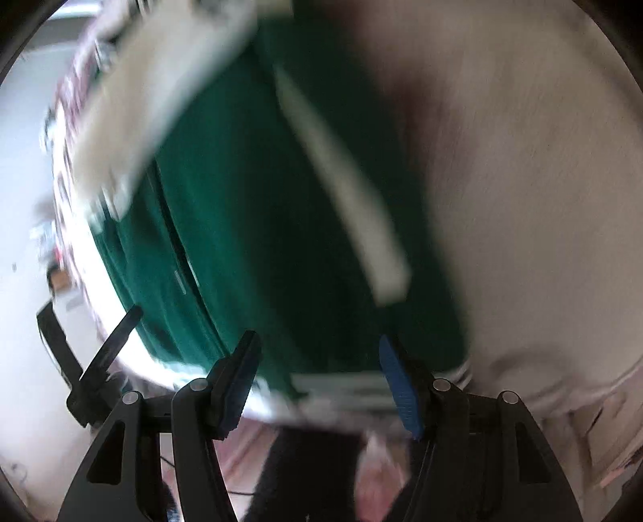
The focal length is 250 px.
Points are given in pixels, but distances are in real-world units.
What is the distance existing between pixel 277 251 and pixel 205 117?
0.109 metres

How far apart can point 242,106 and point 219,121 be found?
19 millimetres

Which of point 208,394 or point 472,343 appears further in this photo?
point 472,343

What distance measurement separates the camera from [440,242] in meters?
0.142

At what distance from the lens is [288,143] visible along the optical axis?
13.0cm

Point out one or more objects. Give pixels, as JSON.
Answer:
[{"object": "striped hem", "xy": [342, 386]}, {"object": "pale blanket", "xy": [523, 201]}]

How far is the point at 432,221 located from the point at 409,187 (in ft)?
0.083

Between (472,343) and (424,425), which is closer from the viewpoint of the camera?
(424,425)

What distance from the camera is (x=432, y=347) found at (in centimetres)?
16.1

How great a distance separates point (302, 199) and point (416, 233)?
0.232ft

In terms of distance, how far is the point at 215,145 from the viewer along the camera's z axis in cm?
13.5

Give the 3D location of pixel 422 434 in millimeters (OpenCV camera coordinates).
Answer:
(32, 50, 60)

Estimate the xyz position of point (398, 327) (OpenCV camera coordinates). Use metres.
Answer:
(0.053, 0.037, 0.160)

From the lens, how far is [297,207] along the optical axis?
14.4 cm

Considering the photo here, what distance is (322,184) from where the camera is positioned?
0.136m

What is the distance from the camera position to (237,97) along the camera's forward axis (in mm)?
121

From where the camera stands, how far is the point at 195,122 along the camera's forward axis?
13.3cm

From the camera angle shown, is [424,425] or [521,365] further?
[521,365]
